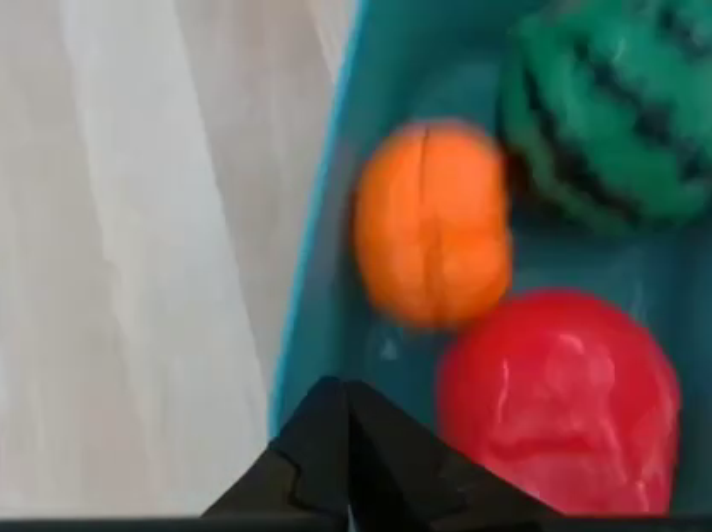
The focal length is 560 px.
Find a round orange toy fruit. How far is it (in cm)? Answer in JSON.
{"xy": [432, 231], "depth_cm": 12.7}
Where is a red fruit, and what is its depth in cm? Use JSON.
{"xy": [557, 377], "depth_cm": 11.4}
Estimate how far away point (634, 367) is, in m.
0.11
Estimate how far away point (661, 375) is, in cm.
11.5
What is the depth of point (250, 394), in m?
0.18
